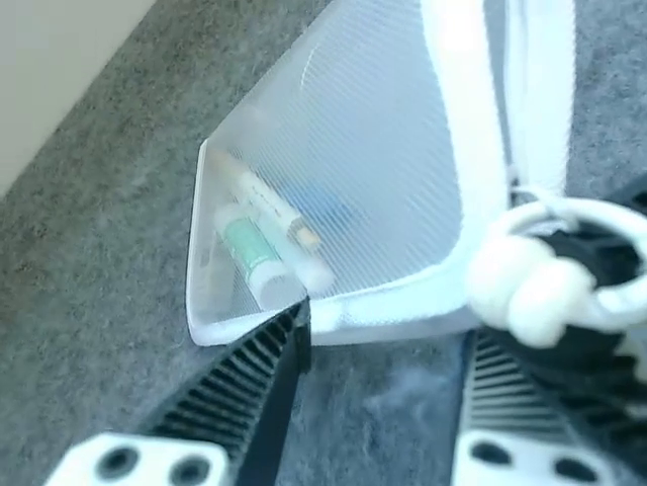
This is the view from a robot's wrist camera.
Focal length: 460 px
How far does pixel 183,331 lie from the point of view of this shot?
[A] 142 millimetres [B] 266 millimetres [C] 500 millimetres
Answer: B
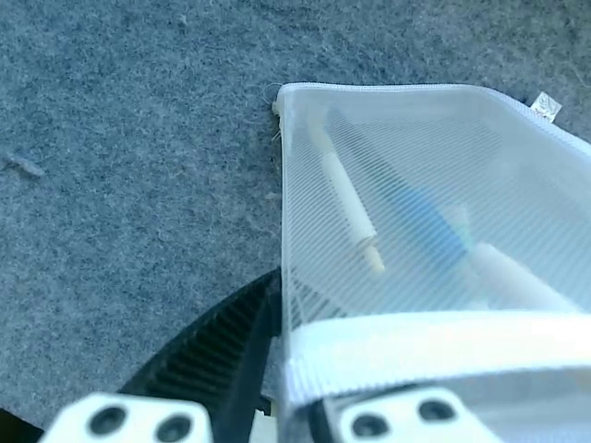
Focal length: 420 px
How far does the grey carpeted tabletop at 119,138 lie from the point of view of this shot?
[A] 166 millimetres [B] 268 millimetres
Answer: B
